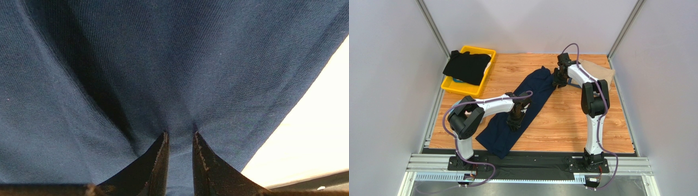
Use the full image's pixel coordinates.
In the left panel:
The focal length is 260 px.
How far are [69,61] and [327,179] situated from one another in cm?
22.0

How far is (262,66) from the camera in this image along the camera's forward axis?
0.375 ft

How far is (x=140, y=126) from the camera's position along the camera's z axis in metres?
0.139

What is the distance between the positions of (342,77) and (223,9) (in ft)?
0.242

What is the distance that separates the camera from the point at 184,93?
123 mm

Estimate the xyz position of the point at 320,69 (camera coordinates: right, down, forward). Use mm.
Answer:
(66, -13, 114)

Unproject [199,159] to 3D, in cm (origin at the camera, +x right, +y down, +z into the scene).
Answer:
(1.0, 2.5, 10.3)

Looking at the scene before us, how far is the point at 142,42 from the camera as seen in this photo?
10.4 cm

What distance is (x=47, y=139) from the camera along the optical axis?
145 millimetres

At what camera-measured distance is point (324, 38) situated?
0.340 ft

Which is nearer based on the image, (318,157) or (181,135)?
(181,135)

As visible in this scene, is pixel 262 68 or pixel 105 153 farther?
pixel 105 153

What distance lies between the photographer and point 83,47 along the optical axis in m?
0.104

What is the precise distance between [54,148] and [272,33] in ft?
0.436

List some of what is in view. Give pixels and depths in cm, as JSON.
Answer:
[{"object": "navy t-shirt", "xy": [101, 48], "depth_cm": 10.5}]

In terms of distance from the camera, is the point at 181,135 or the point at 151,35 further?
the point at 181,135

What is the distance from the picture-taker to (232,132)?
0.147m
